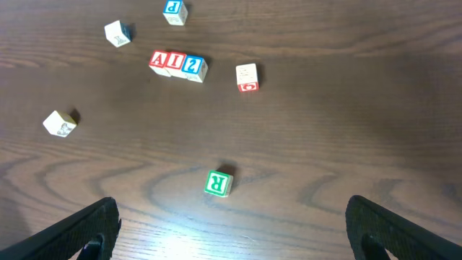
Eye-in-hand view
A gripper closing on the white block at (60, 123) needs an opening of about 42 mm.
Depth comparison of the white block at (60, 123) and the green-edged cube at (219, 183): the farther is the white block.
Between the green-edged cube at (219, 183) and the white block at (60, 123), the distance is 291 mm.
